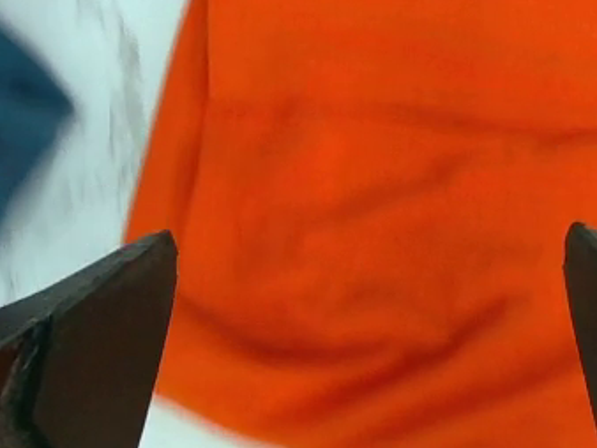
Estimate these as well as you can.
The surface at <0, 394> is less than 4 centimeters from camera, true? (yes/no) No.
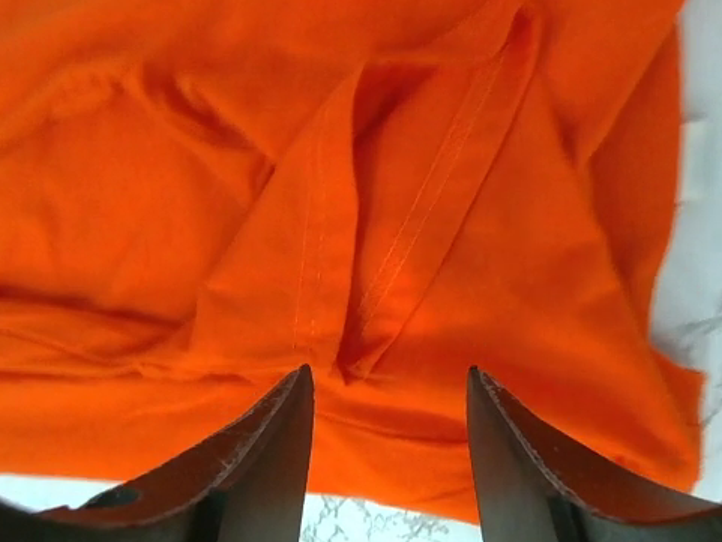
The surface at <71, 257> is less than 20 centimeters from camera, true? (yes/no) No.
